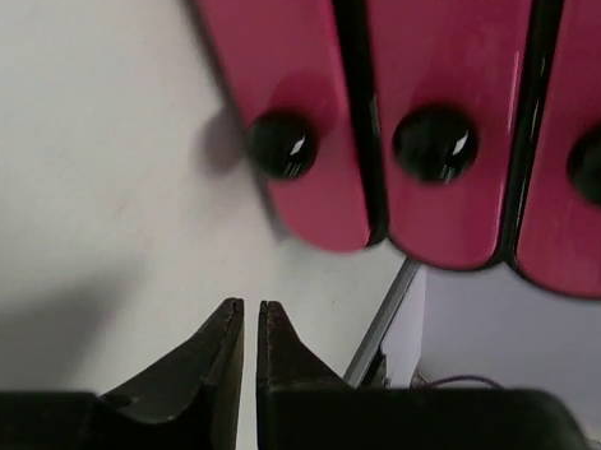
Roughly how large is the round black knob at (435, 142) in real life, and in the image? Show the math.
True size ≈ 2.7 cm
Edges: (407, 171), (463, 115)
Size in pixels = sqrt((463 - 407)^2 + (171 - 115)^2) = 79 px
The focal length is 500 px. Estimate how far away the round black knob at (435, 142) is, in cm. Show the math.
Distance = focal length * true size / size in pixels = 500 * 2.7 / 79 = 17.1 cm
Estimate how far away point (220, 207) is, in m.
0.237
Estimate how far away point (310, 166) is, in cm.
20.6
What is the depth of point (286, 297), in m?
0.324
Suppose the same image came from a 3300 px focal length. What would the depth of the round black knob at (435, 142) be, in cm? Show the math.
Distance = focal length * true size / size in pixels = 3300 * 2.7 / 79 = 112.8 cm
